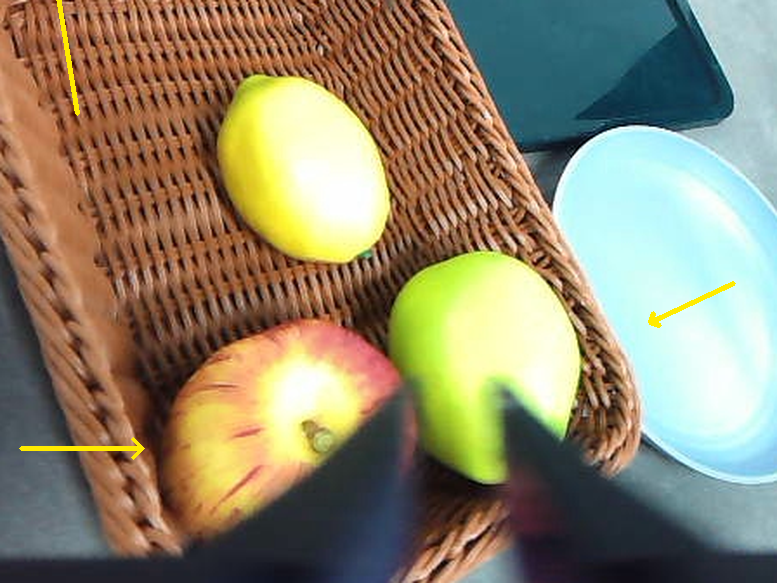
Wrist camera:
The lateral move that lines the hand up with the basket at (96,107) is 5.4 inches left.
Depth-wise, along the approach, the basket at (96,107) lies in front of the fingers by 7.5 inches.
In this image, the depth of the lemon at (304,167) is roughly 11.1 inches.
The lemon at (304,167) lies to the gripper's left.
